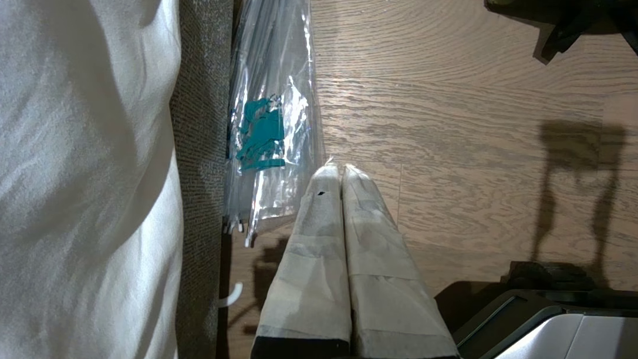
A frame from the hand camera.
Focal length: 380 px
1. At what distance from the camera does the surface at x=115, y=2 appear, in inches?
8.0 inches
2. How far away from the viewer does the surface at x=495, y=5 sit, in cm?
60.4 centimetres
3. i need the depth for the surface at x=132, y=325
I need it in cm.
22.1 centimetres
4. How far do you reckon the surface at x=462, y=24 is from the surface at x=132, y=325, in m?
0.603 metres
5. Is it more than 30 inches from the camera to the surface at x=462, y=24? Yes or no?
no
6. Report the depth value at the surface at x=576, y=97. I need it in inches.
23.9 inches
